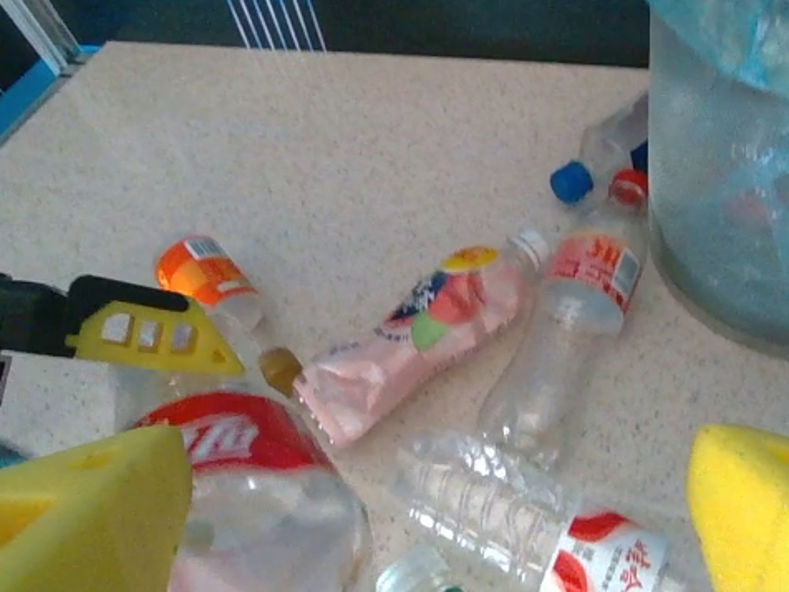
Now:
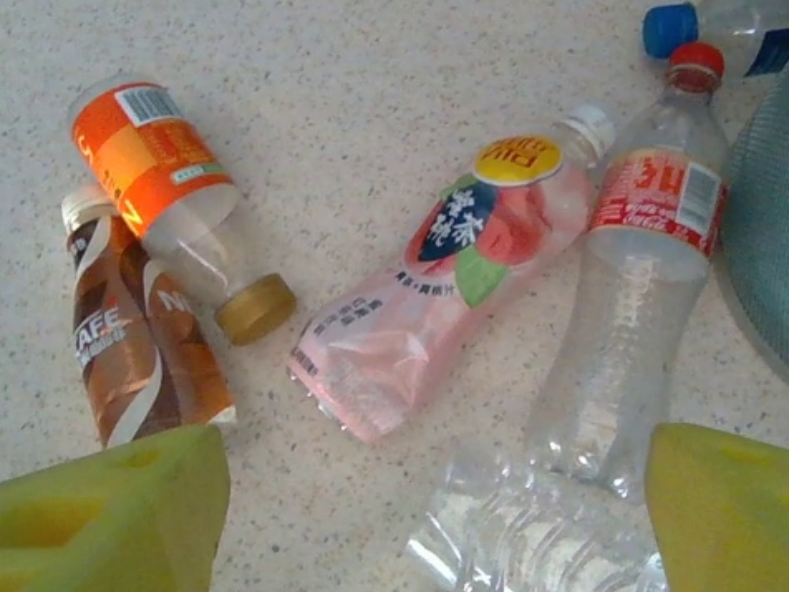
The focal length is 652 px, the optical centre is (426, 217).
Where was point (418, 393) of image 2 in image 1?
[373, 405]
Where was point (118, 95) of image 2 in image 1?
[186, 242]
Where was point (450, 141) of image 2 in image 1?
[412, 258]
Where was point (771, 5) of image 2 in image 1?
[615, 135]
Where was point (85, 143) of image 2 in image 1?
[163, 275]
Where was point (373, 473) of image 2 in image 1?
[361, 490]
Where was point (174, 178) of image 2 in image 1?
[219, 288]
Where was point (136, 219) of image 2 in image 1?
hidden
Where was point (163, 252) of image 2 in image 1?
hidden
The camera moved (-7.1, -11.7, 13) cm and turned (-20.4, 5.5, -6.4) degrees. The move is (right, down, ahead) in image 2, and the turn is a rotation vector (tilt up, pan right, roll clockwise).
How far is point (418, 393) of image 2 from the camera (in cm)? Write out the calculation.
Match in image 1: (373, 405)
Lens distortion: small
Without the rotation = (373, 405) rotated by (20.4, -5.5, 6.4) degrees = (304, 159)
Disparity in y = 159 - 393 = -234 px
Pixels from centre = 159 - 217 = -58 px
Depth = (focal length × move down - pixels from centre × move ahead) / disparity = (652 × (-11.7) - (-58) × 13) / (-234) = (-7628.4 - (-754)) / (-234) = -6874.4 / (-234) = 29.4 cm
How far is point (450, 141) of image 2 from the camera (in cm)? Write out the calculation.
Match in image 1: (412, 258)
Lens distortion: small
Without the rotation = (412, 258) rotated by (20.4, -5.5, 6.4) degrees = (355, 14)
Disparity in y = 14 - 141 = -127 px
Pixels from centre = 14 - 217 = -203 px
Depth = (focal length × move down - pixels from centre × move ahead) / disparity = (652 × (-11.7) - (-203) × 13) / (-127) = (-7628.4 - (-2639)) / (-127) = -4989.4 / (-127) = 39.3 cm
